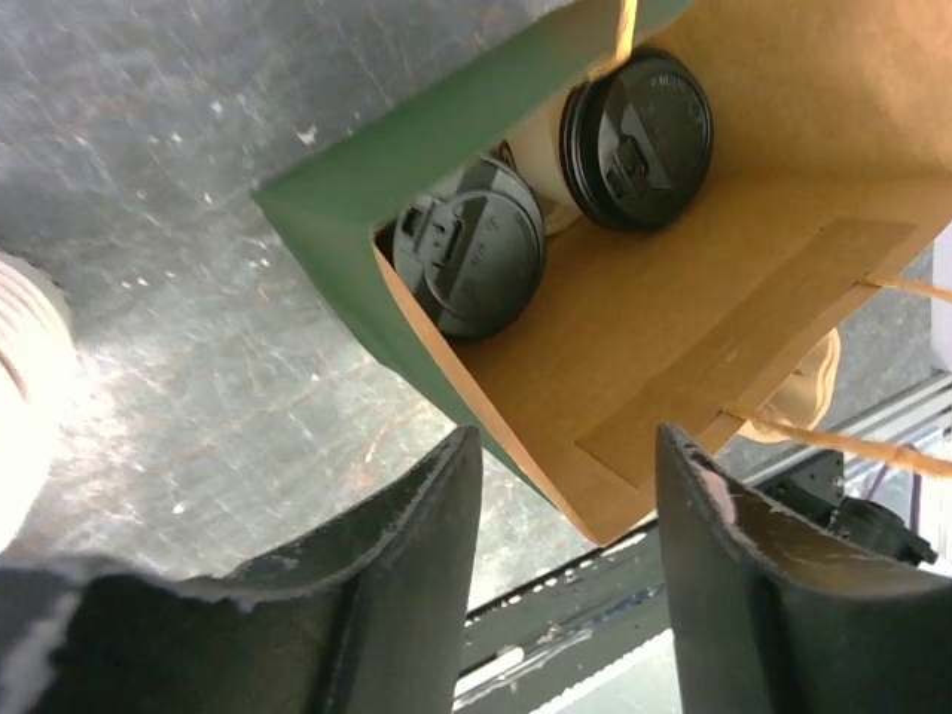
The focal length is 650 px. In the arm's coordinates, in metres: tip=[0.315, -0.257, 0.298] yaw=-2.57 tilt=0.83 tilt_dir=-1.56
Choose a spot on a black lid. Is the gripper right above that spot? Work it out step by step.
Black lid: pixel (635, 125)
Spot straight below the gripper: (337, 310)
Gap right in the image: about 0.120 m
Gap up in the image: about 0.094 m
Image right, in the arm's axes = (cos(yaw), sin(yaw)) = (cos(-2.57), sin(-2.57)) = (-0.841, -0.541)
Image up, in the arm's axes = (-sin(yaw), cos(yaw)) = (0.541, -0.841)
Move = gap right * image right + gap up * image up = 0.120 * (-0.841, -0.541) + 0.094 * (0.541, -0.841) = (-0.050, -0.144) m
Target = tip + move = (0.315, -0.257) + (-0.050, -0.144) = (0.265, -0.401) m
Length of the move = sqrt((-0.050)^2 + (-0.144)^2) = 0.152 m
Lined up (within 0.02 m)? 0.152 >= 0.02, so no
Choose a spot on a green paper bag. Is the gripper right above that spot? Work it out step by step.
Green paper bag: pixel (676, 319)
Spot straight below the gripper: (337, 310)
Gap right in the image: about 0.099 m
Gap up in the image: about 0.010 m
Image right, in the arm's axes = (cos(yaw), sin(yaw)) = (cos(-2.57), sin(-2.57)) = (-0.841, -0.541)
Image up, in the arm's axes = (-sin(yaw), cos(yaw)) = (0.541, -0.841)
Move = gap right * image right + gap up * image up = 0.099 * (-0.841, -0.541) + 0.010 * (0.541, -0.841) = (-0.078, -0.062) m
Target = tip + move = (0.315, -0.257) + (-0.078, -0.062) = (0.237, -0.319) m
Length of the move = sqrt((-0.078)^2 + (-0.062)^2) = 0.100 m
Lined up (within 0.02 m)? 0.100 >= 0.02, so no
